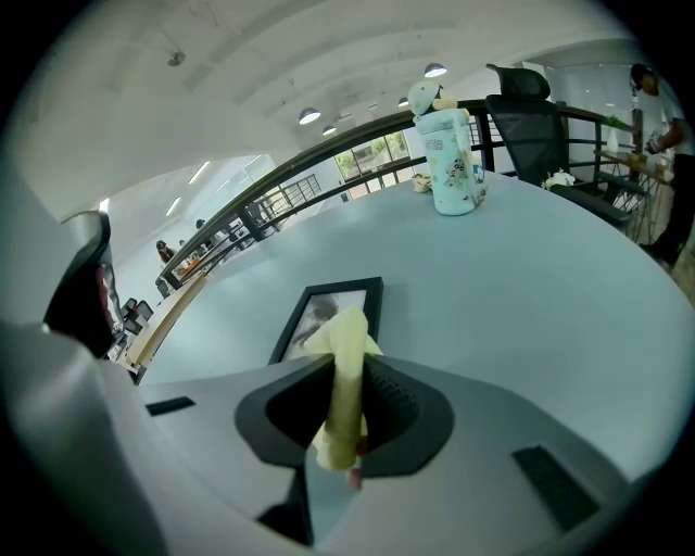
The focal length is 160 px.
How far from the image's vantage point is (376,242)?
0.281 m

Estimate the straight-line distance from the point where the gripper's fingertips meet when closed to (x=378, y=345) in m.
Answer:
0.050

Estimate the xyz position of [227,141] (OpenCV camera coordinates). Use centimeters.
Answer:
(-249.1, -268.8, 236.6)

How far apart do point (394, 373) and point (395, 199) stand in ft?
1.478

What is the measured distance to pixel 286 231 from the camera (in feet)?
2.105

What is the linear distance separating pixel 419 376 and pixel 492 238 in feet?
0.712

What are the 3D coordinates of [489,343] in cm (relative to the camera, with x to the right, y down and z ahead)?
(11.1, 5.7, 9.7)

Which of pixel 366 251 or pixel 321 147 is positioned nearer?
pixel 366 251

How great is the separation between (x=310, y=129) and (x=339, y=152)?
6.707 meters

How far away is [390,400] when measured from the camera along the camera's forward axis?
0.065m

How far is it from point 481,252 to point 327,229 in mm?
364

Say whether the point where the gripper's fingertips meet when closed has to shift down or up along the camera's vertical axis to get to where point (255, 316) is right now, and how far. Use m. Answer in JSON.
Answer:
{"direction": "down", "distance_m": 0.025}

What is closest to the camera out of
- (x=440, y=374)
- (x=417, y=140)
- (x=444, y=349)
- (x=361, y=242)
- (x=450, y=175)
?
(x=440, y=374)

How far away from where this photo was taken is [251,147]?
10.175 feet

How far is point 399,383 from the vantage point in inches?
2.44

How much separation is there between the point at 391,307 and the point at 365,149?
703.6 centimetres

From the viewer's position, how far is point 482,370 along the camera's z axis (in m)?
0.086

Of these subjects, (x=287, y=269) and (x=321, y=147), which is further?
(x=321, y=147)

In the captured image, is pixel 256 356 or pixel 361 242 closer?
pixel 256 356

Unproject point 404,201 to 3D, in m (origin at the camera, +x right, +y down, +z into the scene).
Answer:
(0.146, -0.179, 0.387)

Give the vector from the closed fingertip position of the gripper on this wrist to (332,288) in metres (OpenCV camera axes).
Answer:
(-0.013, -0.030, 0.109)

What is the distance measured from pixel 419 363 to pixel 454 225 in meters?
0.220

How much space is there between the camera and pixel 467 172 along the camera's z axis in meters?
0.191

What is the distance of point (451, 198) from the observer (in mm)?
230

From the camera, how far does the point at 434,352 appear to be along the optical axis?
0.372 ft

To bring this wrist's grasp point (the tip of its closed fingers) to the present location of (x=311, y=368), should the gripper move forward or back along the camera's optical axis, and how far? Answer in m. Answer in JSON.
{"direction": "back", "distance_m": 0.030}

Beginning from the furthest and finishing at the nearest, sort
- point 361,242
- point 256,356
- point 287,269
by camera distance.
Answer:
point 287,269 → point 361,242 → point 256,356
